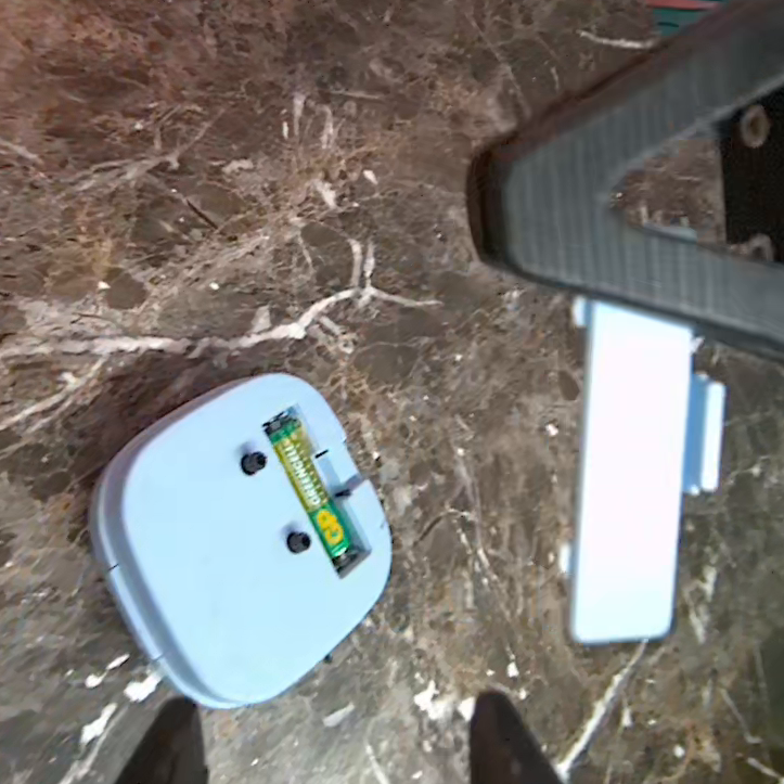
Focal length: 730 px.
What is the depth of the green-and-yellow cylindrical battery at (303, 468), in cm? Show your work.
True span ≈ 5.7 cm
Endpoints: (277, 414), (350, 563)
Apparent span = √((350 − 277)² + (563 − 414)²) = 166 px
Depth = focal length × true span ÷ apparent span = 730 × 5.7 ÷ 166 = 25.1 cm
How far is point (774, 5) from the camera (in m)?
0.091
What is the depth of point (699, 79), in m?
0.093
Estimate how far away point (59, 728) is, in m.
0.230
